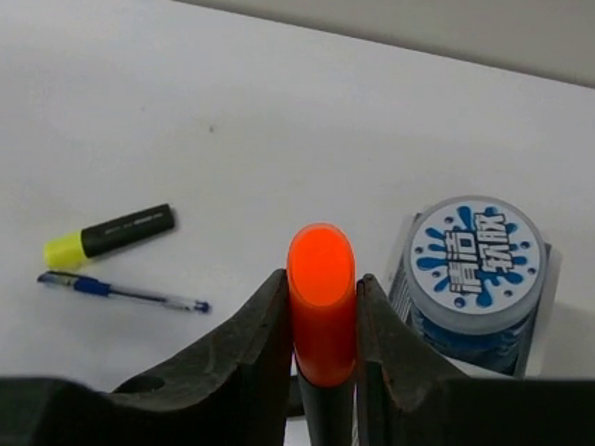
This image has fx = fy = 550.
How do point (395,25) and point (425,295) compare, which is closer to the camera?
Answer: Point (425,295)
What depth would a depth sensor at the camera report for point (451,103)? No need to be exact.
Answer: 47 cm
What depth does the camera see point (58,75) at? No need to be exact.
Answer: 60 cm
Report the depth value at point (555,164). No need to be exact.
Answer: 42 cm
